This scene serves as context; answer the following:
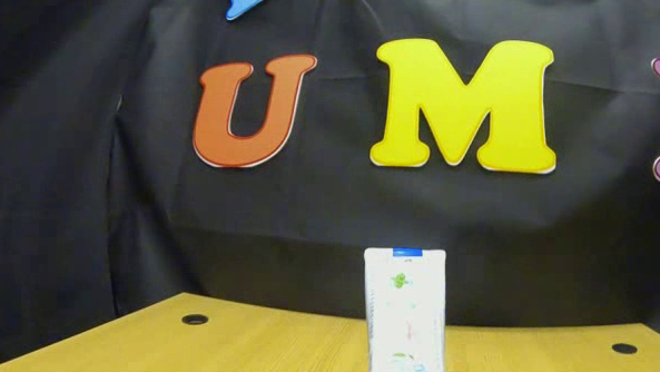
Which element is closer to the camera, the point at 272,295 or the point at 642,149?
the point at 642,149

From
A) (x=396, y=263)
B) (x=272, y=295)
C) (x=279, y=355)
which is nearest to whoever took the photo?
(x=396, y=263)

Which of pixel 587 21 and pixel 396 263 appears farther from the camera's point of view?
pixel 587 21

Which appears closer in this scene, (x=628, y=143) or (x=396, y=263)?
(x=396, y=263)

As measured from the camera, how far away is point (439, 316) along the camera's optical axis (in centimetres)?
13.0

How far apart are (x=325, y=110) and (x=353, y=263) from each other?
0.346 metres

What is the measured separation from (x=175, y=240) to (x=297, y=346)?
0.439 metres

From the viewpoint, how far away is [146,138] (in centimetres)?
78.8

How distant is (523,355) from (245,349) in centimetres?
44.0

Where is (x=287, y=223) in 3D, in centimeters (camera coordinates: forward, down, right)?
(69.5, 8.1, -8.4)

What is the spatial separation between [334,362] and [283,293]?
264mm

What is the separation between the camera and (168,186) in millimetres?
785

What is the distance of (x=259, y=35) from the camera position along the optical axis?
31.26 inches

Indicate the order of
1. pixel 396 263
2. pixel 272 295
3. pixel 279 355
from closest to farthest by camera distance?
pixel 396 263, pixel 279 355, pixel 272 295

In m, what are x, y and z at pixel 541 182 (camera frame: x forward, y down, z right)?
(0.554, -0.019, 0.372)

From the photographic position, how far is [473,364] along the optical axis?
0.419 metres

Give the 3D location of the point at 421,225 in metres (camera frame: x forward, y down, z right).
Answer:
(0.621, 0.080, 0.164)

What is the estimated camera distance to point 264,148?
0.735 m

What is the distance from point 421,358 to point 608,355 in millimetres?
521

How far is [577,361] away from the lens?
1.242ft

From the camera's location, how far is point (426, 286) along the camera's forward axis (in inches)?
5.50

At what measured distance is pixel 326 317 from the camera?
25.41 inches

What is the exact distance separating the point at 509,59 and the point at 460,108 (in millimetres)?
160
